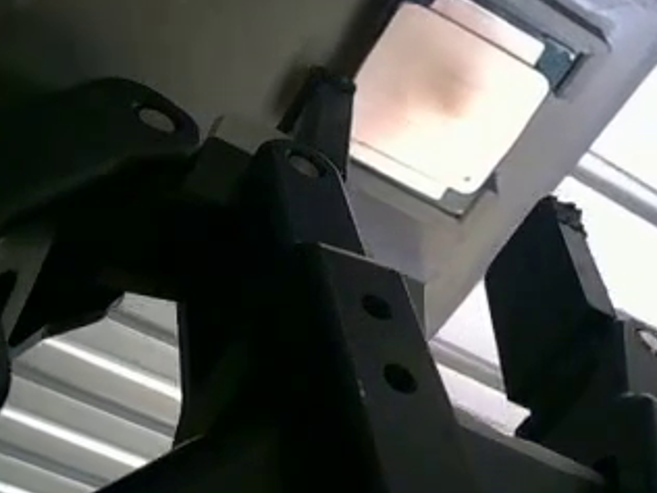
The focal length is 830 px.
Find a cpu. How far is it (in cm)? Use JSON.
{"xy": [450, 94], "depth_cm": 19.6}
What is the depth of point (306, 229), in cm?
10.2
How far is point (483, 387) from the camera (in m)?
0.276
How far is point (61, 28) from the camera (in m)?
0.202
